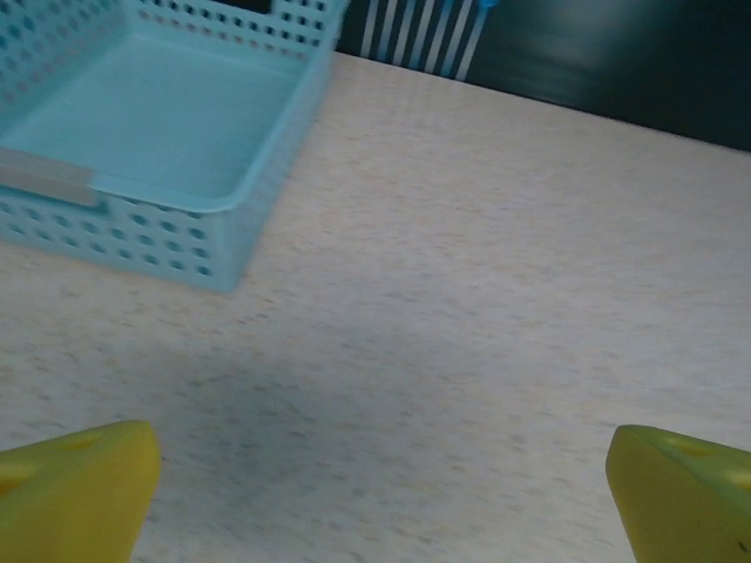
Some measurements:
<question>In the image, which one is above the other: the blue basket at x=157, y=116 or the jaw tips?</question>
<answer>The blue basket at x=157, y=116 appears above the jaw tips in the image.</answer>
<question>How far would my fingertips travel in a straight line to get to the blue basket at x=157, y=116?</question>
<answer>Distance from the claw tips to the blue basket is estimated at 14.3 in.</answer>
